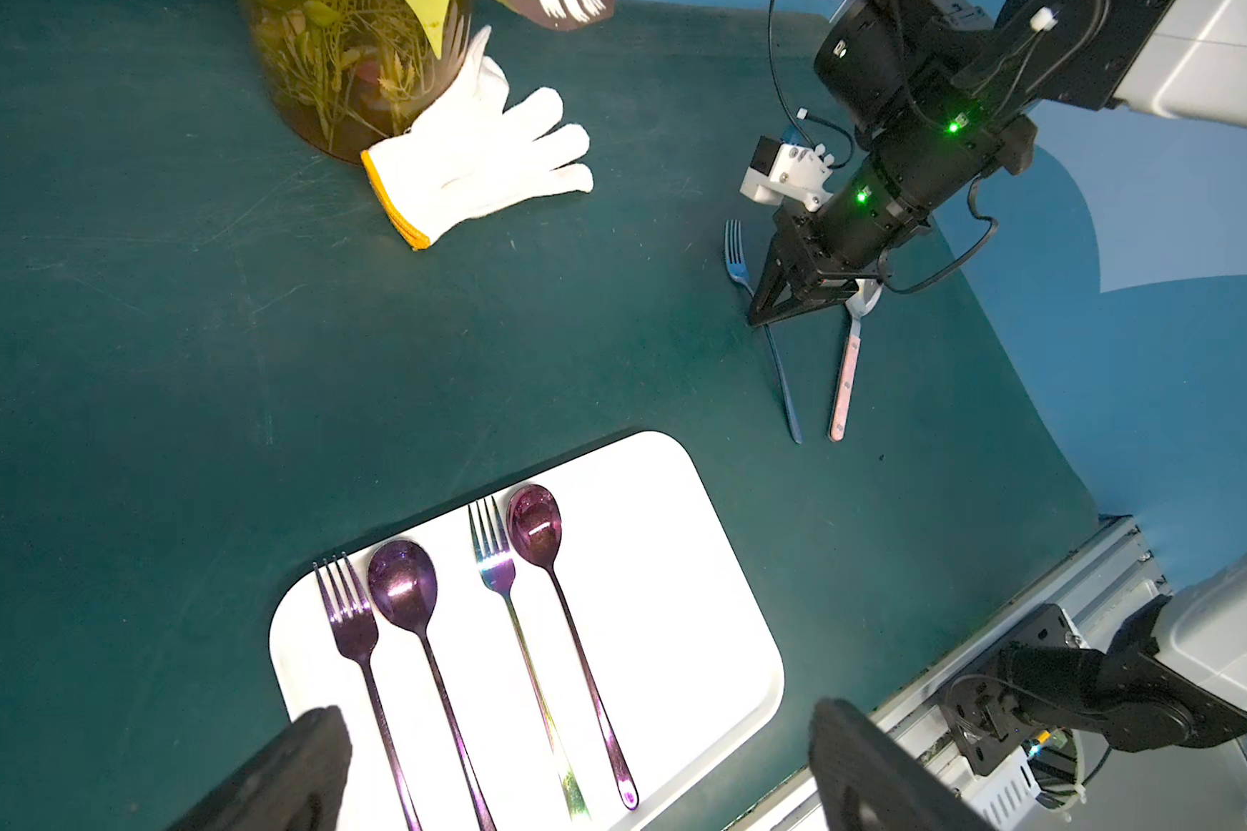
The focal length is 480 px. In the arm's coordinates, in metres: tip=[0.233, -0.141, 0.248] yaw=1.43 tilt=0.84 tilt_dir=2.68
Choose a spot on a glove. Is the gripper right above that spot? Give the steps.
Glove: pixel (476, 159)
Spot straight below the gripper: (457, 635)
Offset right in the image ~ -0.013 m (as if seen from straight overhead; perspective puts the point's pixel right of the landing spot)
Offset up in the image ~ 0.325 m
Image right, in the arm's axes = (cos(yaw), sin(yaw)) = (cos(1.43), sin(1.43)) = (0.140, 0.990)
Image up, in the arm's axes = (-sin(yaw), cos(yaw)) = (-0.990, 0.140)
Move = offset right * image right + offset up * image up = -0.013 * (0.140, 0.990) + 0.325 * (-0.990, 0.140) = (-0.324, 0.033) m
Goal = tip + move = (0.233, -0.141) + (-0.324, 0.033) = (-0.091, -0.108) m
Distance to move = sqrt((-0.324)**2 + 0.033**2) = 0.326 m
Lined up (within 0.02 m)? 0.326 >= 0.02, so no
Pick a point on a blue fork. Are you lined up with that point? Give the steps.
Blue fork: pixel (738, 272)
Spot straight below the gripper: (457, 635)
Offset right in the image ~ 0.241 m
Offset up in the image ~ 0.299 m
Image right, in the arm's axes = (cos(yaw), sin(yaw)) = (cos(1.43), sin(1.43)) = (0.140, 0.990)
Image up, in the arm's axes = (-sin(yaw), cos(yaw)) = (-0.990, 0.140)
Move = offset right * image right + offset up * image up = 0.241 * (0.140, 0.990) + 0.299 * (-0.990, 0.140) = (-0.262, 0.280) m
Goal = tip + move = (0.233, -0.141) + (-0.262, 0.280) = (-0.029, 0.139) m
Distance to move = sqrt((-0.262)**2 + 0.280**2) = 0.383 m
Lined up (within 0.02 m)? 0.383 >= 0.02, so no
